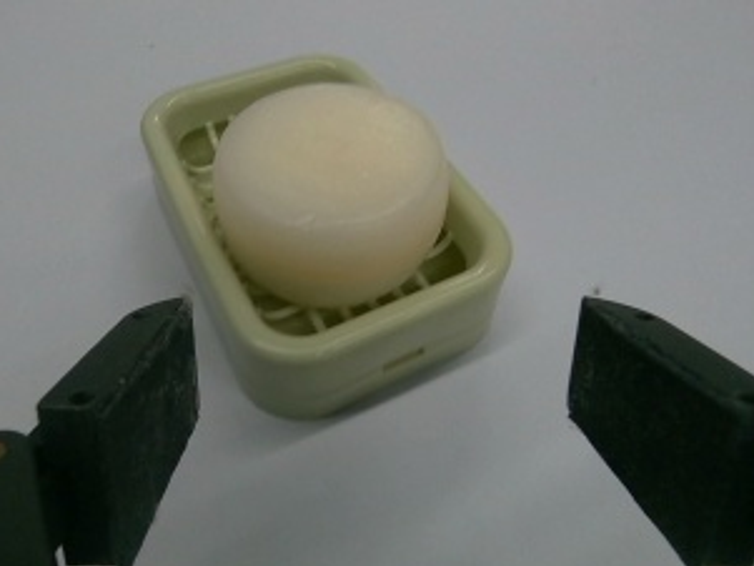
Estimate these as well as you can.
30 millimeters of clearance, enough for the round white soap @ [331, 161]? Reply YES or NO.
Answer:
NO
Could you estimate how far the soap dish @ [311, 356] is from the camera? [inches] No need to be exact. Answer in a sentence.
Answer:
The depth of the soap dish @ [311, 356] is 5 inches.
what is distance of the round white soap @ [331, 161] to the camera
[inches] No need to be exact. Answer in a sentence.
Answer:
In camera coordinates, the round white soap @ [331, 161] has a depth of 6 inches.
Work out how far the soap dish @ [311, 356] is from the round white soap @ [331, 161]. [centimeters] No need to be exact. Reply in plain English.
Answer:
Straight-line distance, the soap dish @ [311, 356] to the round white soap @ [331, 161]: 5 centimeters.
